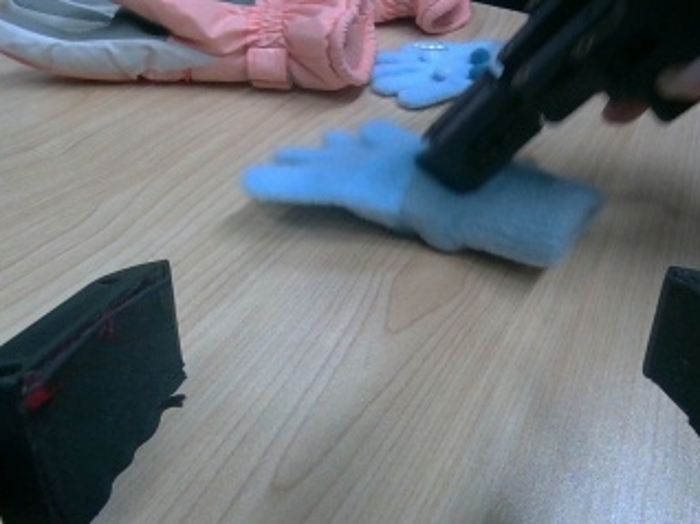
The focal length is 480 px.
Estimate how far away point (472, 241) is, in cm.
17.5
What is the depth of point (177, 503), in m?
0.11
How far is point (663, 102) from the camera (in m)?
0.15
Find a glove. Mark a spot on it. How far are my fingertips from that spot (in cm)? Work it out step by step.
Where the fingertips would meet: at (408, 296), depth ≈ 11.4 cm
Glove: at (520, 219), depth ≈ 16.9 cm
Forward = object depth - fingertip depth = 16.9 - 11.4 = 5.5 cm
Right of the fingertips ≈ 4.5 cm
Down from the fingertips ≈ -2.4 cm
Distance = √(forward² + right² + down²) = √(5.5² + 4.5² + (-2.4)²) = 7.5 cm
